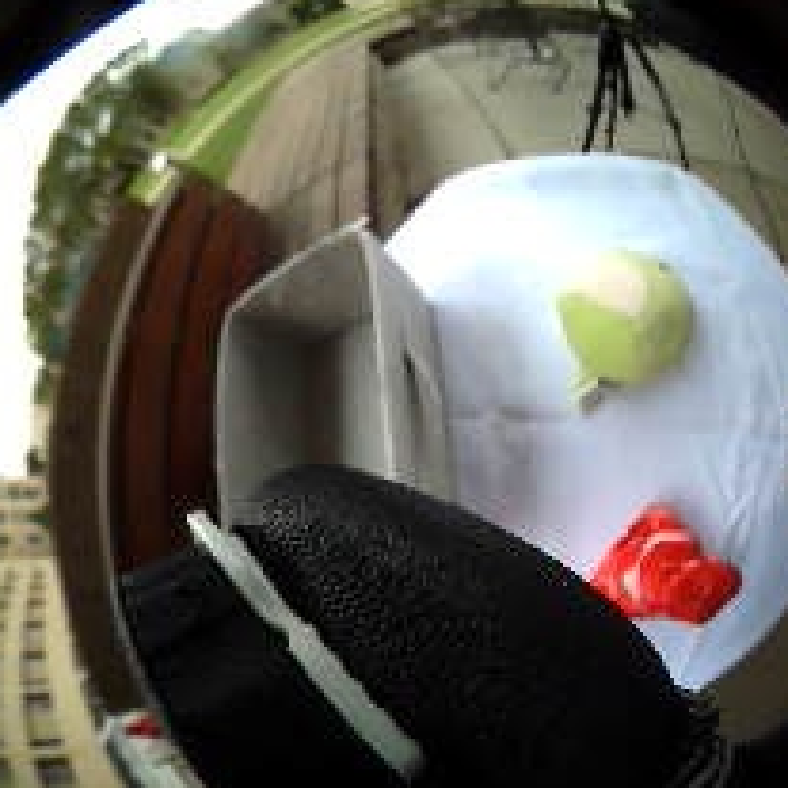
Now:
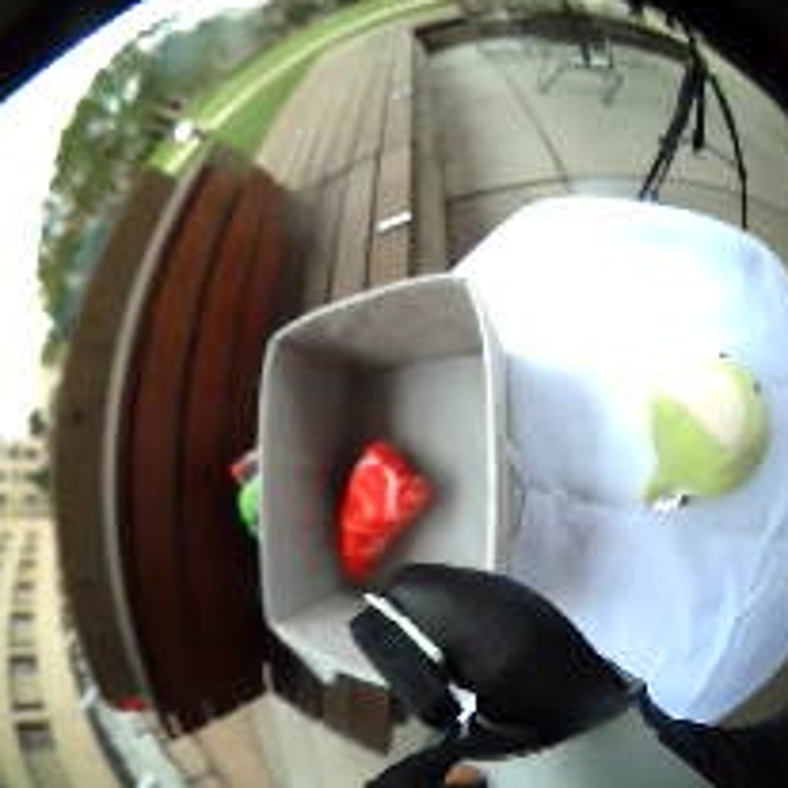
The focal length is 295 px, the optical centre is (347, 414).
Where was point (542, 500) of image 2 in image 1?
[476, 426]
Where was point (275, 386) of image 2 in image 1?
[230, 358]
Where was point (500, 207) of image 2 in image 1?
hidden
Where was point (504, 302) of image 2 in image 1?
[425, 262]
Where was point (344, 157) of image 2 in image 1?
[308, 173]
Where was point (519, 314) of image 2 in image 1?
[438, 269]
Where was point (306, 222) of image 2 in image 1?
[276, 237]
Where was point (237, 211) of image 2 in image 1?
[211, 231]
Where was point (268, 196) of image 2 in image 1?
[239, 216]
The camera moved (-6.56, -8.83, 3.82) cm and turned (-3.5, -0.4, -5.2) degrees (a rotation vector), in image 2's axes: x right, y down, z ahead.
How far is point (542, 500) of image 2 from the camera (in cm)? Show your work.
Same point in image 1: (476, 426)
Lens distortion: too large to triangulate
Depth: about 28.1 cm
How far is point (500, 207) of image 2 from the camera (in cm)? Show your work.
Same point in image 1: hidden, so can't triangulate
Depth: about 101.7 cm
